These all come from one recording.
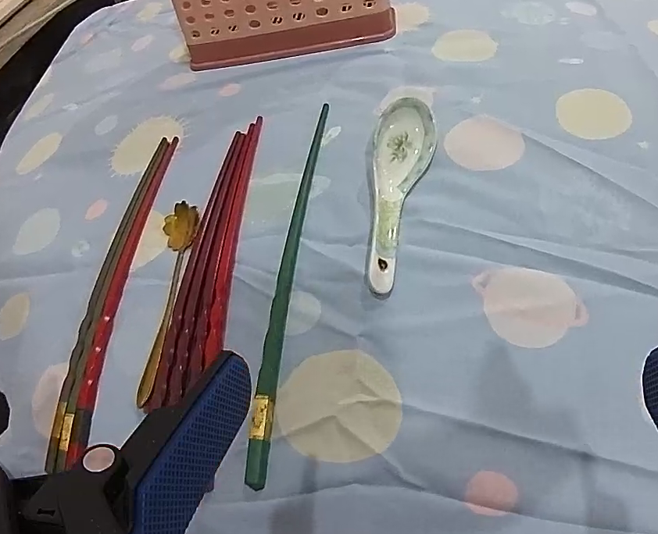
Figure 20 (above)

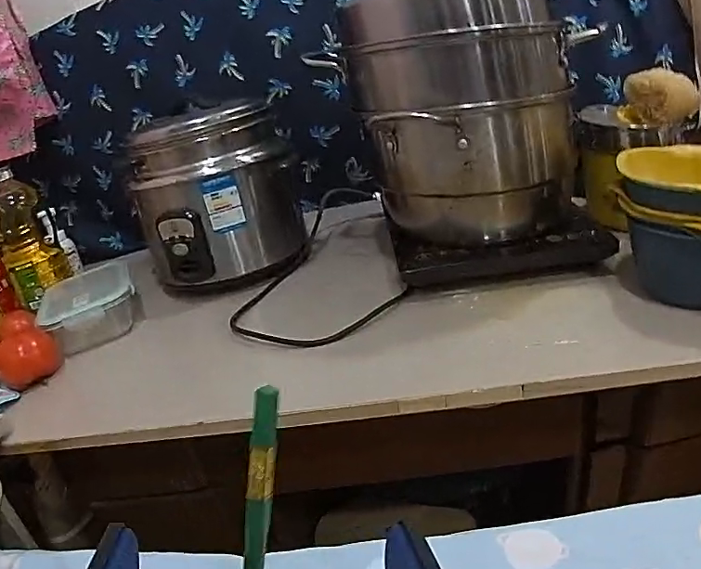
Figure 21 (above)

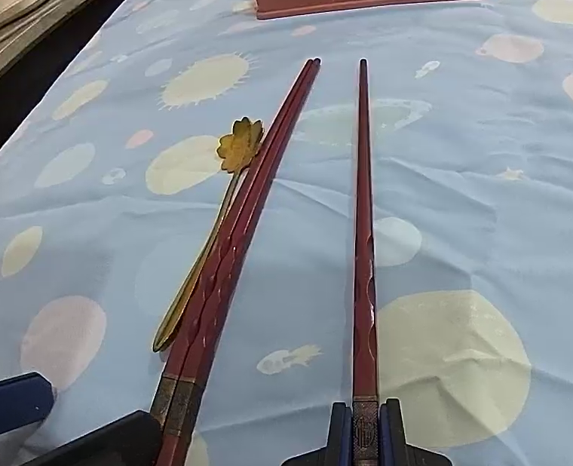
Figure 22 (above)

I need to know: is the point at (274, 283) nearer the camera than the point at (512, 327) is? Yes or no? No
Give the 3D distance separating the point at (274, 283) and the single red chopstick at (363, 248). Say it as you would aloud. Three centimetres
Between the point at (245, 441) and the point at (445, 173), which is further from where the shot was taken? The point at (445, 173)
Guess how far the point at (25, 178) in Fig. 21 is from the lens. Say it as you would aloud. One hundred nine centimetres
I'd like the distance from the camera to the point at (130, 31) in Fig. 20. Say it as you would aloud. Fifty centimetres
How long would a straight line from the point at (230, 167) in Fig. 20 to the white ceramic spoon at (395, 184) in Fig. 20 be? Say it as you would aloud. Eleven centimetres
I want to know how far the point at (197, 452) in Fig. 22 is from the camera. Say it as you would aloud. Thirteen centimetres
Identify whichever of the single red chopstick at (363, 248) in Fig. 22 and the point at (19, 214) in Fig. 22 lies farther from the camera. The point at (19, 214) in Fig. 22
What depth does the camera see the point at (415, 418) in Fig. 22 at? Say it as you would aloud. Twelve centimetres
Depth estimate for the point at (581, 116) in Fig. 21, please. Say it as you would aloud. Eighty-one centimetres
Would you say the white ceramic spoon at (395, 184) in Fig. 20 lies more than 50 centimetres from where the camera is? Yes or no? No
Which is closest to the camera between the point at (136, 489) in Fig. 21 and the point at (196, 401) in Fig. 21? The point at (196, 401) in Fig. 21
